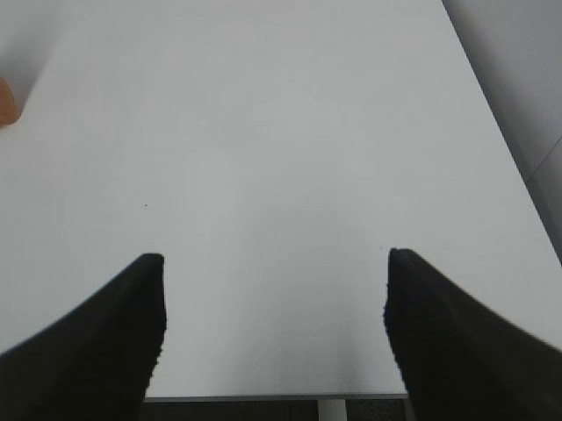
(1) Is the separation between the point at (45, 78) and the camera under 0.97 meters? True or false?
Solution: True.
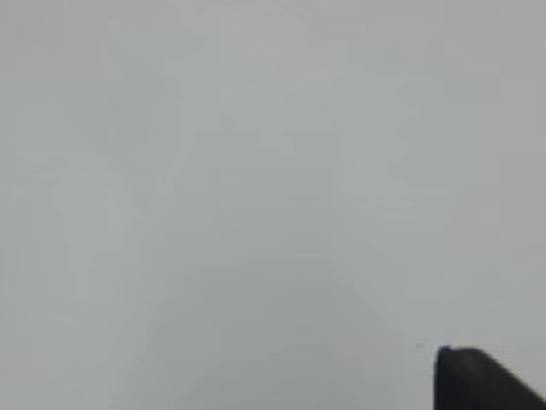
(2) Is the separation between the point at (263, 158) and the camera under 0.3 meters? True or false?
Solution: False.
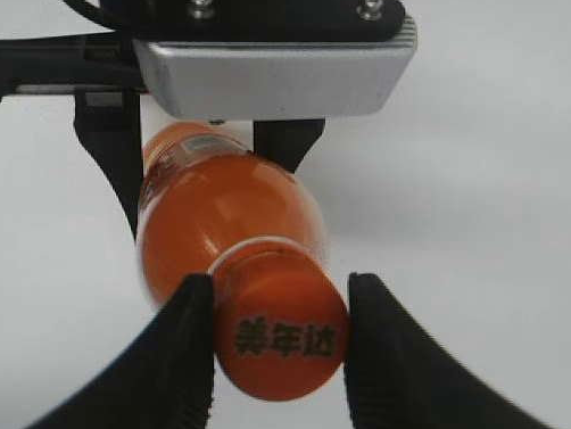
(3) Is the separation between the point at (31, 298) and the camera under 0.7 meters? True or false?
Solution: True.
